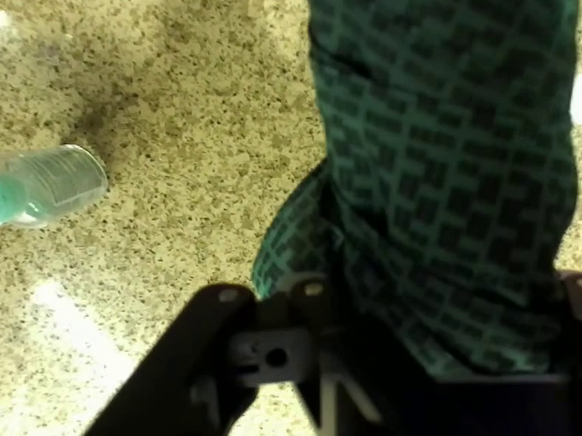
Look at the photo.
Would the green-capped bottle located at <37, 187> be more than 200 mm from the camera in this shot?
Yes.

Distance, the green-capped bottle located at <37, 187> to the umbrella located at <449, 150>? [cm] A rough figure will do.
About 22 cm.

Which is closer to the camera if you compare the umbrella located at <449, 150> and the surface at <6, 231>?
The umbrella located at <449, 150> is closer.

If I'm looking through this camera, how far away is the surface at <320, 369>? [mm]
109 mm from the camera.

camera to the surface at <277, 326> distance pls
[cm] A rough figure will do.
Close to 11 cm.

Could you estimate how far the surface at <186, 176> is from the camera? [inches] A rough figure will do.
Its depth is about 13 in.

